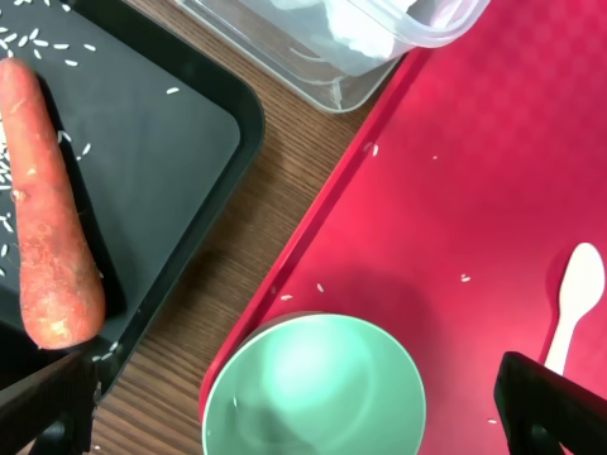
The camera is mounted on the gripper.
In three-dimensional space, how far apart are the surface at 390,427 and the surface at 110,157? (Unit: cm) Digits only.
22.7

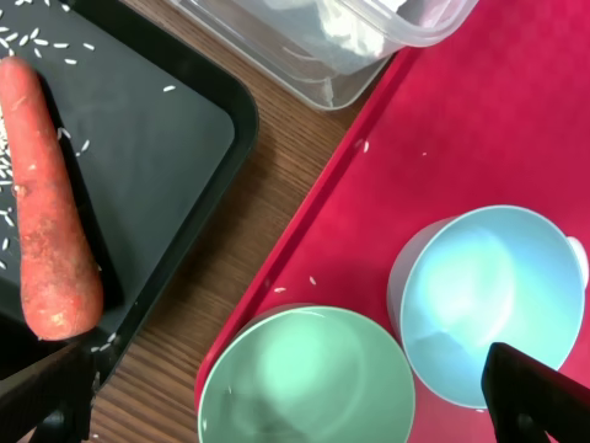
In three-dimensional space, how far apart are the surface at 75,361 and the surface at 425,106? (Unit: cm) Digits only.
24.6

